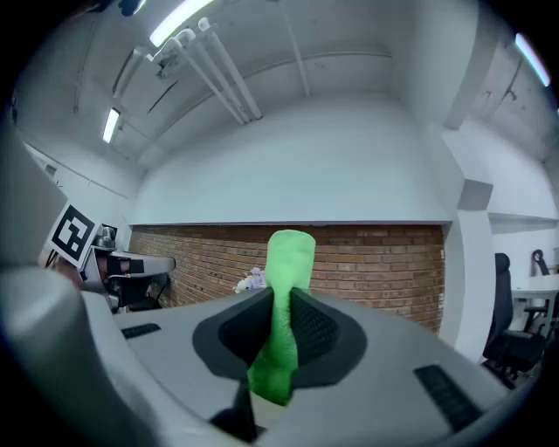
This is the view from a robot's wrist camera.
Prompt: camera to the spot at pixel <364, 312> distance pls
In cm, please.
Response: 5.9 centimetres

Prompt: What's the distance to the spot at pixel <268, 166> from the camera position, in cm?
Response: 106.1 centimetres

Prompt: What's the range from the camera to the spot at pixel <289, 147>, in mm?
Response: 1049 millimetres

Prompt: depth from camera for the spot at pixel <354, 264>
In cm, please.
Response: 78.1 centimetres

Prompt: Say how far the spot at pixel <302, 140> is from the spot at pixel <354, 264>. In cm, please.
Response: 105.6 centimetres

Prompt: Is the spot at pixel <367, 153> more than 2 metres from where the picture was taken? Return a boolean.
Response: False

